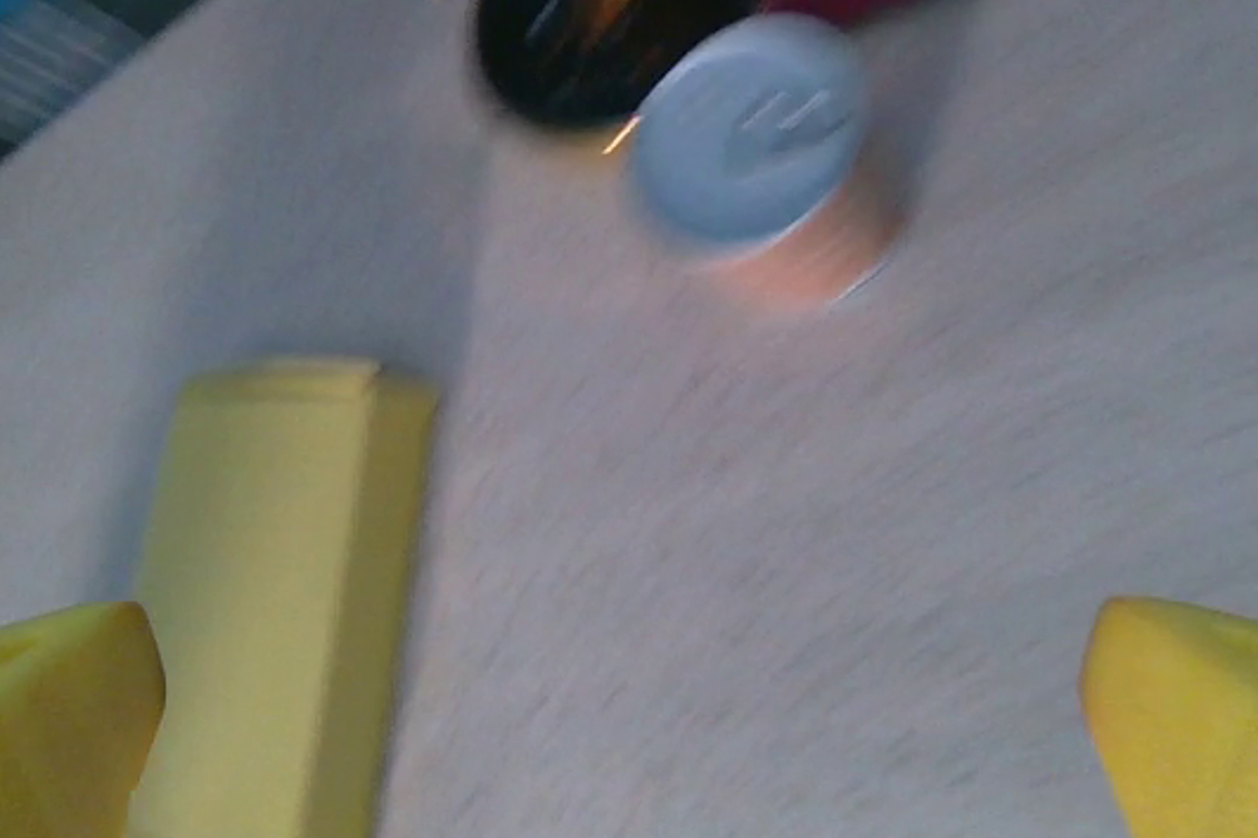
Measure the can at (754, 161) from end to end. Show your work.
Real size ≈ 9.2 cm
Endpoints: (723, 32), (791, 310)
Size in pixels = √((791 - 723)² + (310 - 32)²) = 286 px
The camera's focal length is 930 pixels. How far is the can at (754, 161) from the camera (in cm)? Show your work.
Distance from the camera = focal length · real size / size in pixels = 930 · 9.2 / 286 = 29.9 cm
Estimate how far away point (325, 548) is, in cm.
35.9
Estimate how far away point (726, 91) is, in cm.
28.8
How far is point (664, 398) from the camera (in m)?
0.338
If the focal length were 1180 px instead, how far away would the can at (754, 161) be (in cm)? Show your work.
Distance from the camera = focal length · real size / size in pixels = 1180 · 9.2 / 286 = 38.0 cm
